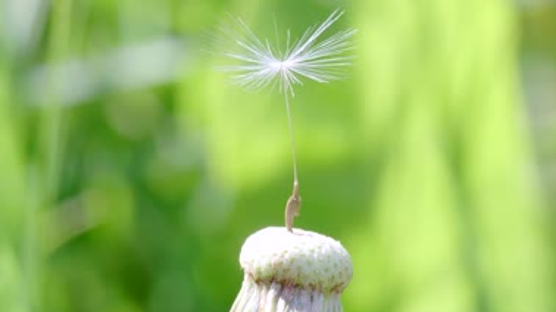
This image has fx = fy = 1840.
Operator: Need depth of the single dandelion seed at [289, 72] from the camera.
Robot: 12.8 centimetres or so.
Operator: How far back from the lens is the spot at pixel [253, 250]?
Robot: Around 10.7 centimetres.
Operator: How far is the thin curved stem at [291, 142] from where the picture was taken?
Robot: Approximately 11.7 centimetres.
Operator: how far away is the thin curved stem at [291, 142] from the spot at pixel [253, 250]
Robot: I'd say 1.2 centimetres.
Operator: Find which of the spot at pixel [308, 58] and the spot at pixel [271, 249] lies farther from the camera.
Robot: The farther one is the spot at pixel [308, 58].
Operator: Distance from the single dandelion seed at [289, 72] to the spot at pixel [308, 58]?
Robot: Approximately 0.2 centimetres.
